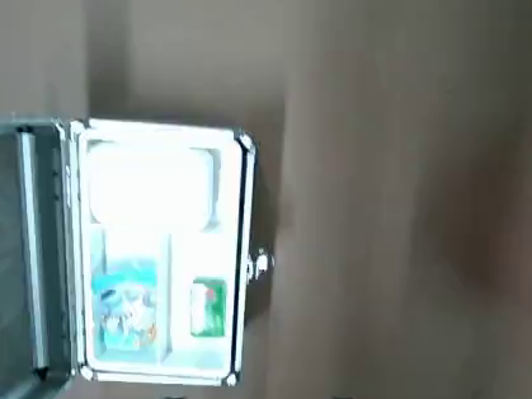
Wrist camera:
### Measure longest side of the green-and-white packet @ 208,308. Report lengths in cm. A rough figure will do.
Approximately 6 cm.

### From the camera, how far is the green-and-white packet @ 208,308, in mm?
Approximately 492 mm.

